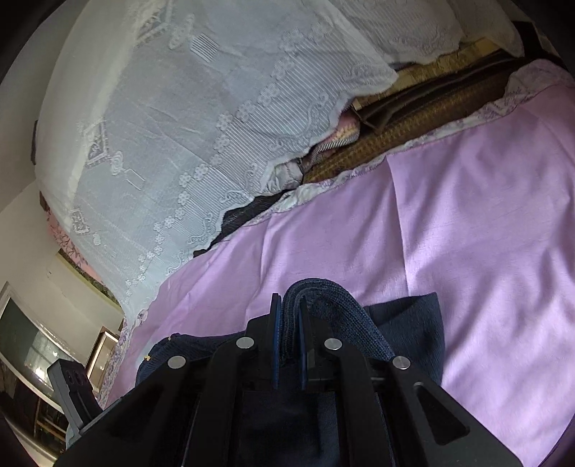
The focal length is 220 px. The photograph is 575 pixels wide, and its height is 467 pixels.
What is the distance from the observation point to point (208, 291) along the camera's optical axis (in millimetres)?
468

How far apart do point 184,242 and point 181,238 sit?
1.9 cm

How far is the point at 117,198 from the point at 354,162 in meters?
0.753

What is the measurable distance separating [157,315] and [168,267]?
0.750ft

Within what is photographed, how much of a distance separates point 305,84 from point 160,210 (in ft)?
1.846

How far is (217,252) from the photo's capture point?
0.527 metres

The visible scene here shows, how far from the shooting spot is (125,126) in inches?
17.05

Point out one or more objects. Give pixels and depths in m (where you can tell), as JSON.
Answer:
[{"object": "purple bedspread", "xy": [484, 223]}, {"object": "sweater", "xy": [410, 323], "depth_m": 0.155}]

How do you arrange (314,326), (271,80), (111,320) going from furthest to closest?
1. (111,320)
2. (271,80)
3. (314,326)

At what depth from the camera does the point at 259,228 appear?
1.475ft

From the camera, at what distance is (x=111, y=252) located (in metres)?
0.747

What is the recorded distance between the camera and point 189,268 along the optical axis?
0.604m

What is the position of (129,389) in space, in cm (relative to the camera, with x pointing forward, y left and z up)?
(42.4, 48.9, -44.5)

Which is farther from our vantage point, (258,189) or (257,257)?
(258,189)

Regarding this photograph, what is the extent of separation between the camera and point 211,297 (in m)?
0.445

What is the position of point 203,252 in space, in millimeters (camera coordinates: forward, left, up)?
(720, 297, -29)

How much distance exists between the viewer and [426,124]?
0.317 metres

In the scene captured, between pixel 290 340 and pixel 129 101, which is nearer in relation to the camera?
pixel 290 340
